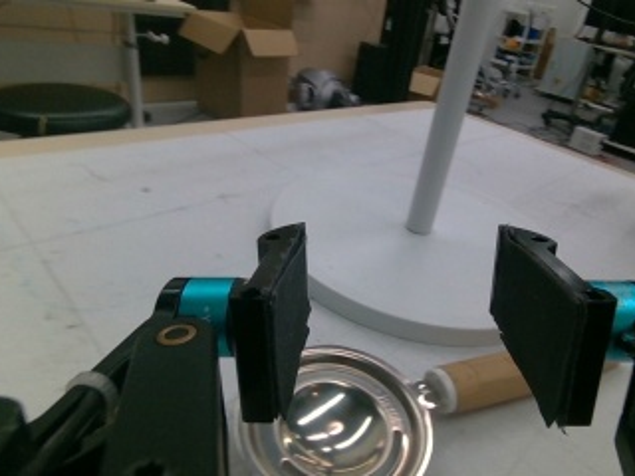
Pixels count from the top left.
> I'd like the distance from the camera to the small metal strainer at (342,421). Give it in cm. Just the number.
16.8
> Please determine whether the spot at (584,260) is closer to the camera than the spot at (124,32). Write 1 for yes and 0 for no.
1
> Now determine: the spot at (588,211) or the spot at (253,195), which is farther from the camera?
spot at (588,211)
> The spot at (586,314) is it farther from camera than the spot at (491,326)? Write 1 for yes and 0 for no.
0
> How much distance lies between the small metal strainer at (342,421) and the spot at (586,314), point to point? Give it in cm. Just the number.
12.3
